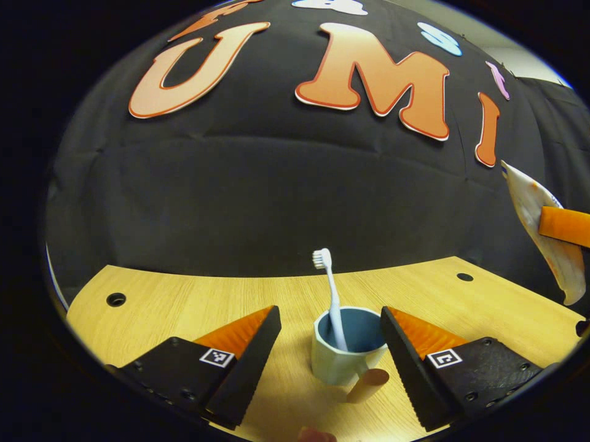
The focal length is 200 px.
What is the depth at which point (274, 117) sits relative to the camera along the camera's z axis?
0.427ft

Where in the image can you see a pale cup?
[339, 362]

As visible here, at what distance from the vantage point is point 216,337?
0.07 metres

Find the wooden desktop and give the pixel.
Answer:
(179, 307)

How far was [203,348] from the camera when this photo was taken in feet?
0.17

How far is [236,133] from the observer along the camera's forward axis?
0.13 metres

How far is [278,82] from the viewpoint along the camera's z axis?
0.380ft

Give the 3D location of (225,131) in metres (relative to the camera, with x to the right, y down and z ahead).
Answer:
(-0.056, -0.077, 0.130)

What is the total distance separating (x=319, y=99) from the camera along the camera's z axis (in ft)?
0.41

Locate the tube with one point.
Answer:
(536, 206)

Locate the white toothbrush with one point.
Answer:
(332, 294)

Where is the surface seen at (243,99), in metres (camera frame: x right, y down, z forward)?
(-0.044, -0.104, 0.120)

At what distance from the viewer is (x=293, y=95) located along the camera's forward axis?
12.2cm

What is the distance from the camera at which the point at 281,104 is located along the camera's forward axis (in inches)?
4.94

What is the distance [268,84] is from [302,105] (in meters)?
0.04
